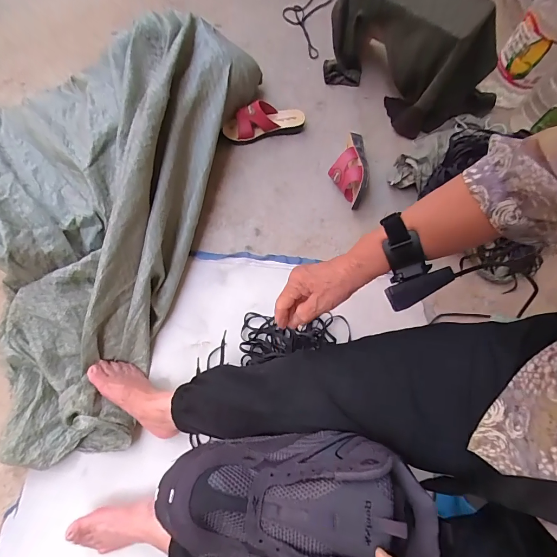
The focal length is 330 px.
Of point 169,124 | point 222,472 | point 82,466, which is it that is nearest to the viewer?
point 222,472

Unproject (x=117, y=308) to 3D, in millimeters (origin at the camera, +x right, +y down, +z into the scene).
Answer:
(-325, 61, 668)

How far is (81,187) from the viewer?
0.723 meters

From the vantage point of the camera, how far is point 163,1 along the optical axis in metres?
1.174

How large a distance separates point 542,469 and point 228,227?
0.733 metres

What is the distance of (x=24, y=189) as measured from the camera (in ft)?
2.207

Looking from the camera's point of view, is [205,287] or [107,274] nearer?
[107,274]

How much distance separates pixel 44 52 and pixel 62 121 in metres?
0.585

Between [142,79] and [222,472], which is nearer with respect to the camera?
[222,472]

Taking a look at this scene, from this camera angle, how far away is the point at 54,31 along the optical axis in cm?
111.4

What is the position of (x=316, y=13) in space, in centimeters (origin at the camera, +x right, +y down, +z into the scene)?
(13.4, -94.6, 117.9)

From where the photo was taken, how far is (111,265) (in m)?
0.626

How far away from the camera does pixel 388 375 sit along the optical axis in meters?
0.352

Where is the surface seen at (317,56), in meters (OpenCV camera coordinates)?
(0.132, -0.755, 1.124)

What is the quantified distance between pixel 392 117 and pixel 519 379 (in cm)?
91.1

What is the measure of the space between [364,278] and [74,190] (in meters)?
0.673

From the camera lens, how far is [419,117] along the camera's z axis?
0.979m

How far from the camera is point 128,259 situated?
0.661 metres

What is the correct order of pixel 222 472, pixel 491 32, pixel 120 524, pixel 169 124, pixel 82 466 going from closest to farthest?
pixel 222 472, pixel 120 524, pixel 82 466, pixel 169 124, pixel 491 32

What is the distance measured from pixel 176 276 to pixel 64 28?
102.7 cm

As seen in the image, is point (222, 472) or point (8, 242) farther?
point (8, 242)

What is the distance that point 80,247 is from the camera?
691mm

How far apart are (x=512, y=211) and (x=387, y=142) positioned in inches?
31.78
